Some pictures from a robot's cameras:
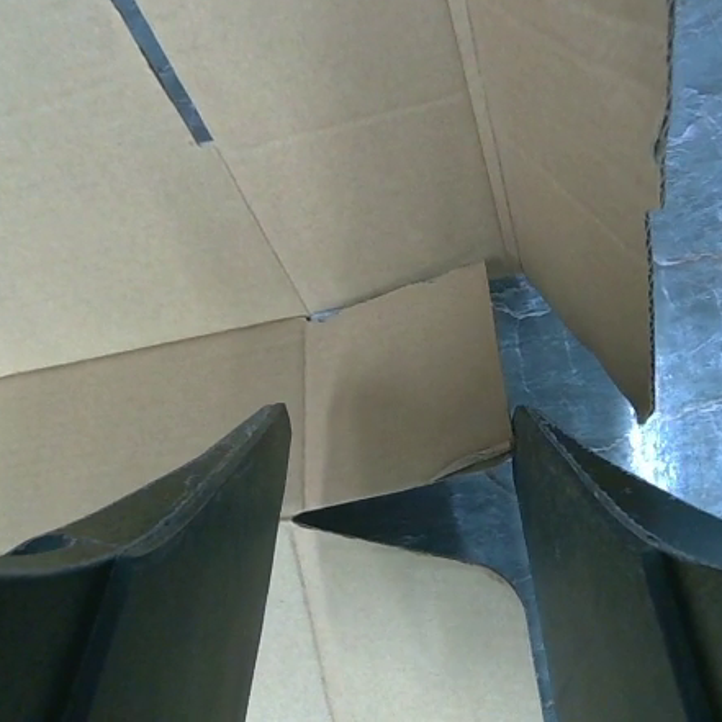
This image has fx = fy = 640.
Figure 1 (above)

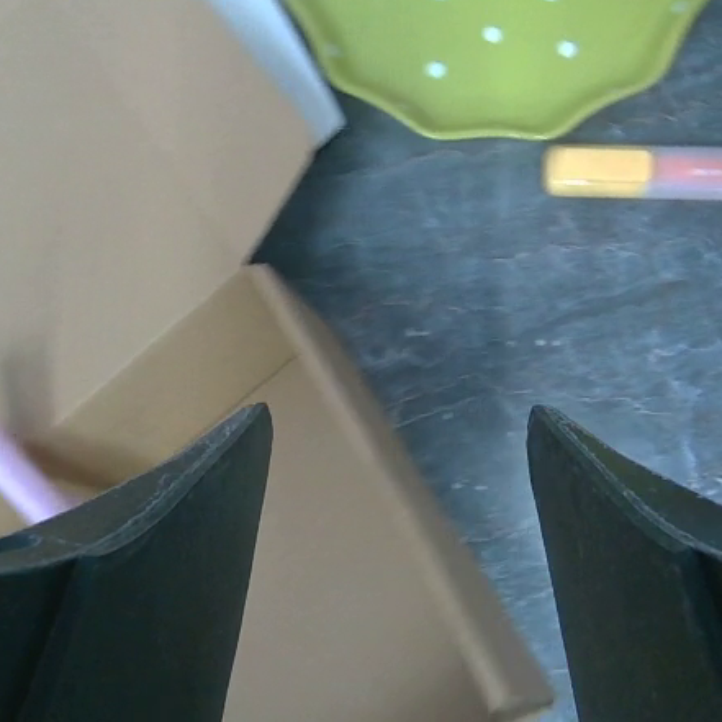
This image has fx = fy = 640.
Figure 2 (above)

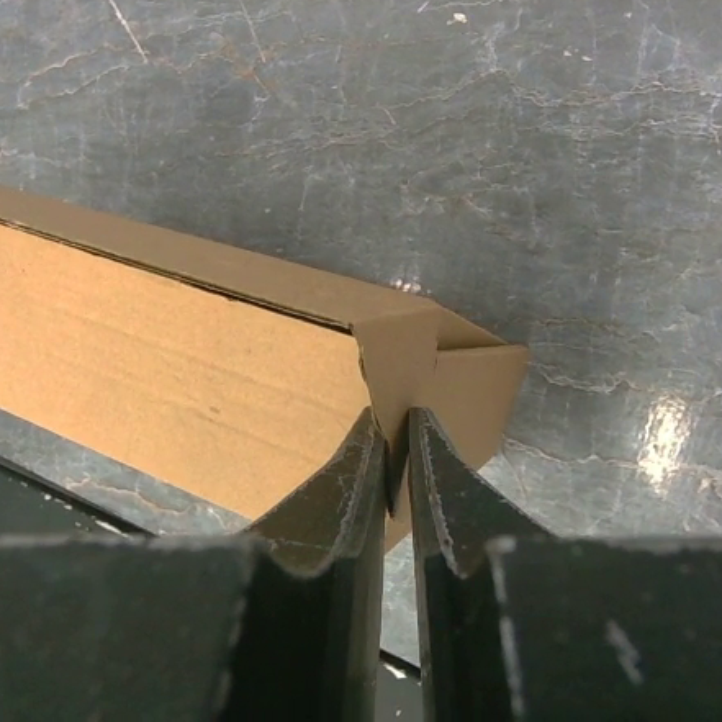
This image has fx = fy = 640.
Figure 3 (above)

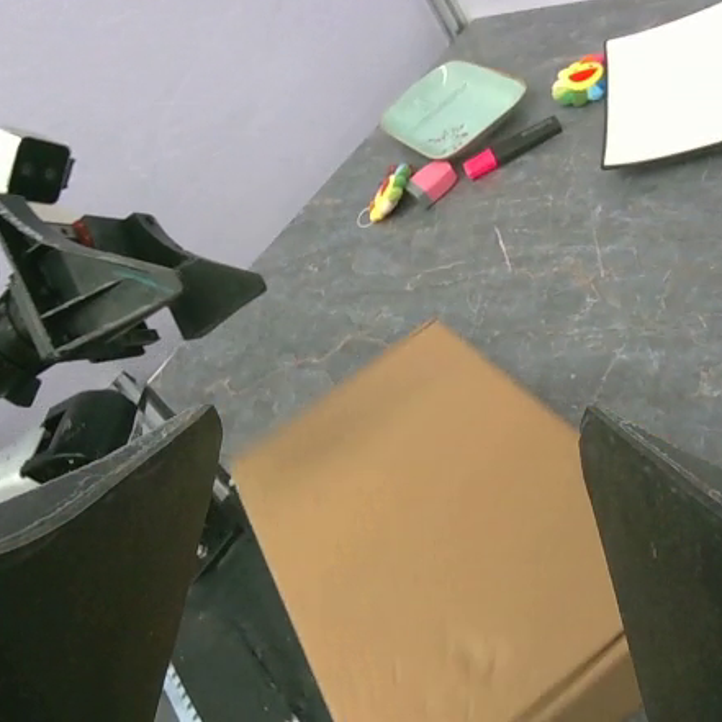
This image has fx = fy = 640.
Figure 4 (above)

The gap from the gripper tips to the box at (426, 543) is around 8 inches.
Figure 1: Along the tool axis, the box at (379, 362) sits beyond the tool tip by 1 inch.
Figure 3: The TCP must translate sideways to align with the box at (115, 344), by 3 inches to the left.
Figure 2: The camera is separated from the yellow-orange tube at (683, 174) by 11 inches.
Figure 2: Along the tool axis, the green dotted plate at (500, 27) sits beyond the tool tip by 8 inches.
